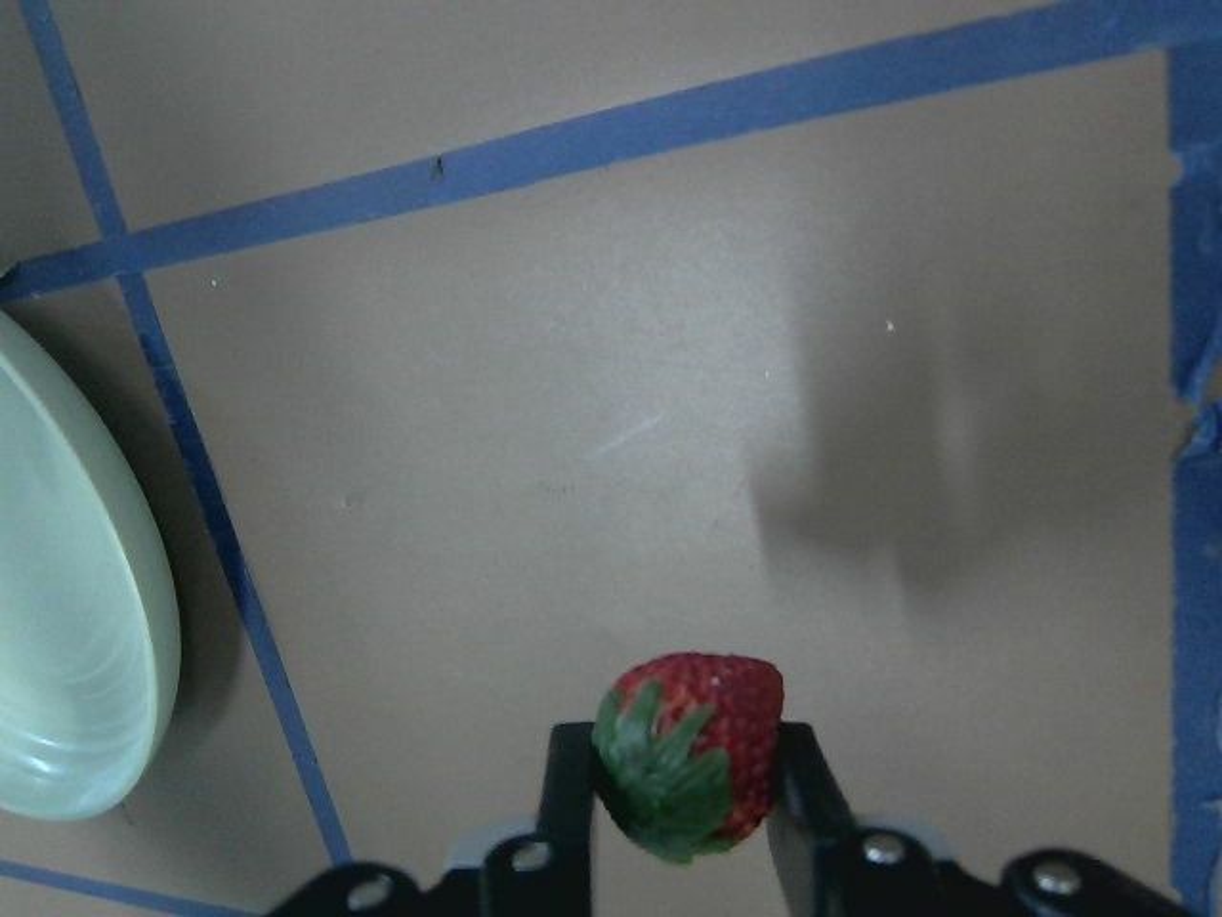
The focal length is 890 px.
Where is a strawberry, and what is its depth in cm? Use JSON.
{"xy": [684, 730], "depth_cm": 13.6}
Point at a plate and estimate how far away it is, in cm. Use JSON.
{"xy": [86, 587], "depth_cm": 27.4}
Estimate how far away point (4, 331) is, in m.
0.223
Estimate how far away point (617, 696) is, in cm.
14.9
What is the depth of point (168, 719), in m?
0.268
